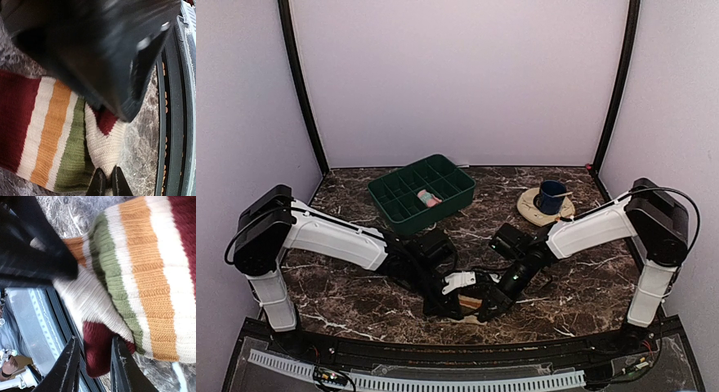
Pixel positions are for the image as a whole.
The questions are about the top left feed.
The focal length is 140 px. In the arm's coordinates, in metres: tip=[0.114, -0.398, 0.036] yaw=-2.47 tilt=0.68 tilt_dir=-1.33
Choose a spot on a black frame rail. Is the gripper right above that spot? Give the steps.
Black frame rail: pixel (170, 123)
Going straight down, the gripper lands at: (98, 162)
Error right in the picture: about 0.087 m
Error up in the picture: about 0.033 m
Picture right, in the arm's axes = (cos(yaw), sin(yaw)) = (cos(-2.47), sin(-2.47)) = (-0.783, -0.622)
Picture up, in the arm's axes = (-sin(yaw), cos(yaw)) = (0.622, -0.783)
Move = error right * picture right + error up * picture up = 0.087 * (-0.783, -0.622) + 0.033 * (0.622, -0.783) = (-0.048, -0.080) m
New position = tip + move = (0.114, -0.398) + (-0.048, -0.080) = (0.066, -0.478) m
Length of the move = sqrt((-0.048)^2 + (-0.080)^2) = 0.093 m
Lined up (within 0.02 m)? 0.093 >= 0.02, so no
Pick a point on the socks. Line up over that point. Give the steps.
Socks: pixel (47, 130)
Going straight down, the gripper lands at: (98, 162)
Error right in the picture: about -0.042 m
Error up in the picture: about 0.029 m
Picture right, in the arm's axes = (cos(yaw), sin(yaw)) = (cos(-2.47), sin(-2.47)) = (-0.783, -0.622)
Picture up, in the arm's axes = (-sin(yaw), cos(yaw)) = (0.622, -0.783)
Move = error right * picture right + error up * picture up = -0.042 * (-0.783, -0.622) + 0.029 * (0.622, -0.783) = (0.051, 0.003) m
New position = tip + move = (0.114, -0.398) + (0.051, 0.003) = (0.165, -0.395) m
Length of the move = sqrt(0.051^2 + 0.003^2) = 0.051 m
Lined up already (within 0.02 m)? 0.051 >= 0.02, so no
